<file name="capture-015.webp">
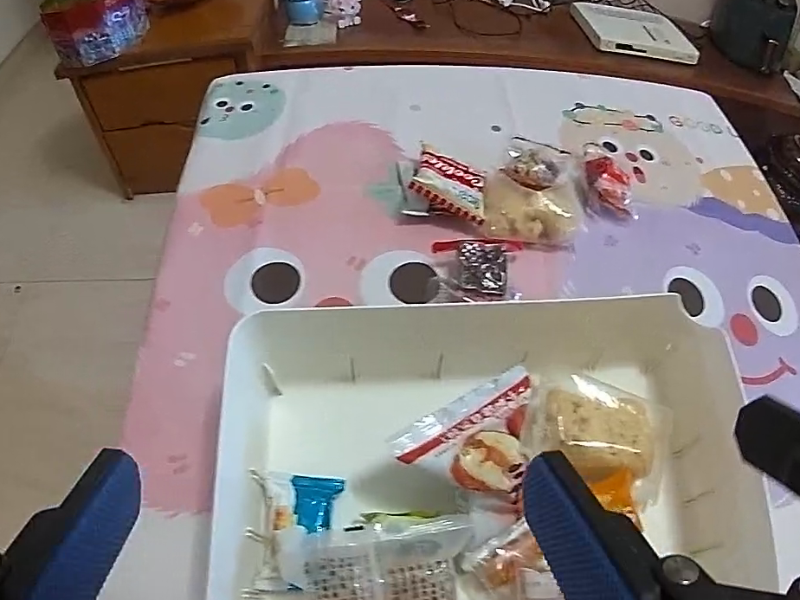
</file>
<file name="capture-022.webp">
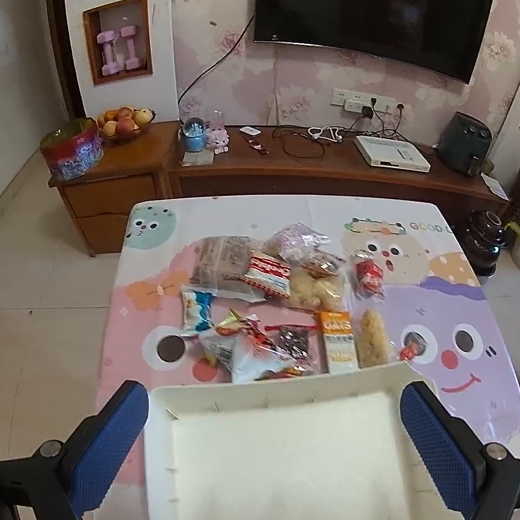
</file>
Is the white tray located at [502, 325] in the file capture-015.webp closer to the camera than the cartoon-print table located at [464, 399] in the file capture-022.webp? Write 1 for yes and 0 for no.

1

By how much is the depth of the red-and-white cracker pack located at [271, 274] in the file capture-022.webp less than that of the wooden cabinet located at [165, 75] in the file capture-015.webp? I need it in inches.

25.7

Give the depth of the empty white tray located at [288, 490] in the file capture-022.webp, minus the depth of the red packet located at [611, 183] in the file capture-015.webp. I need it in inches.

-4.3

